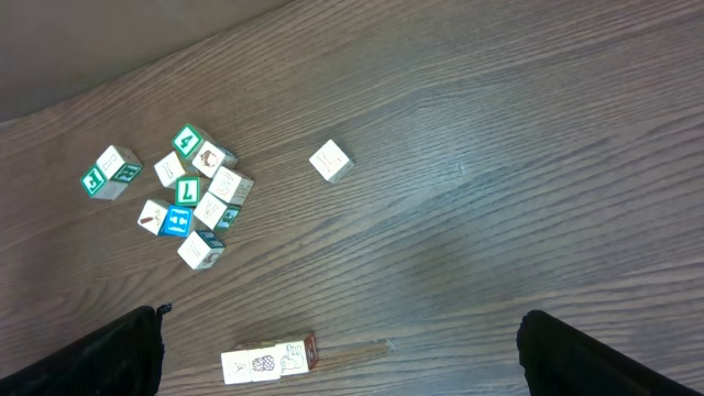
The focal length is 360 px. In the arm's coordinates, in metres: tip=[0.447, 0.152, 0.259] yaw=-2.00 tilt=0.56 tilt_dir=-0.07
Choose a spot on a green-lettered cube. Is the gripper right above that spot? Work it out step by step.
Green-lettered cube: at (118, 163)
Going straight down, the gripper lands at: (406, 256)
Error right in the image ≈ -0.327 m
Error up in the image ≈ 0.100 m
Image right, in the arm's axes = (cos(yaw), sin(yaw)) = (cos(-2.00), sin(-2.00)) = (-0.416, -0.909)
Image up, in the arm's axes = (-sin(yaw), cos(yaw)) = (0.909, -0.416)
Move = error right × image right + error up × image up = -0.327 × (-0.416, -0.909) + 0.100 × (0.909, -0.416) = (0.227, 0.256) m
Target = tip + move = (0.447, 0.152) + (0.227, 0.256) = (0.674, 0.408) m
Length of the move = √(0.227² + 0.256²) = 0.342 m
Lined up (within 0.02 m)? 0.342 ≥ 0.02, so no
